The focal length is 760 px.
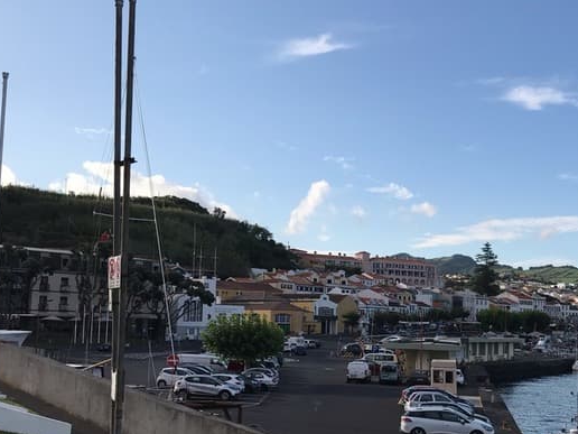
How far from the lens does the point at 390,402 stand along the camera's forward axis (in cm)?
4019

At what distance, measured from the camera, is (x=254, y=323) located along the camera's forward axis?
51.2 meters

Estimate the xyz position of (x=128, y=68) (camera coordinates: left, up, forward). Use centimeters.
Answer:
(199, 184, 992)

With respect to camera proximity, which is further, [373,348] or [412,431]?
[373,348]

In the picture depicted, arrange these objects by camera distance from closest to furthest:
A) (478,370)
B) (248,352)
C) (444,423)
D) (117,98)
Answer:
1. (117,98)
2. (444,423)
3. (248,352)
4. (478,370)

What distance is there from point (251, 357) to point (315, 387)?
502 cm

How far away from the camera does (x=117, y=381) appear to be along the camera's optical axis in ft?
30.2

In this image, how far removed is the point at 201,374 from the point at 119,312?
1249 inches

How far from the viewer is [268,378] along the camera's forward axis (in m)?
44.9

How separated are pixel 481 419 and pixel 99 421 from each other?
15.2m

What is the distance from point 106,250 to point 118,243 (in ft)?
210

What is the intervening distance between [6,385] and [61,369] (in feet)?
14.5

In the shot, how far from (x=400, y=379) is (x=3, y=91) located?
3809 cm

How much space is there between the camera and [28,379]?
25.6 metres

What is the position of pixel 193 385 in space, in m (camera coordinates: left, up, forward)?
(4.60, -8.16, 37.17)

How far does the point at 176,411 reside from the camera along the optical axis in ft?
59.5

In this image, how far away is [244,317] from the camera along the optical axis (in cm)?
5311

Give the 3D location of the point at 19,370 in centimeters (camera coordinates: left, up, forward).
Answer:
(900, -520, 2645)

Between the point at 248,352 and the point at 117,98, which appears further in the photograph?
the point at 248,352

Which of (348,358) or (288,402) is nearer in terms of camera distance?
(288,402)

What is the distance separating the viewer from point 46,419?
51.1ft

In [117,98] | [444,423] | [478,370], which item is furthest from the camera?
[478,370]

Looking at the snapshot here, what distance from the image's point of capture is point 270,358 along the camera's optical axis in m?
56.2
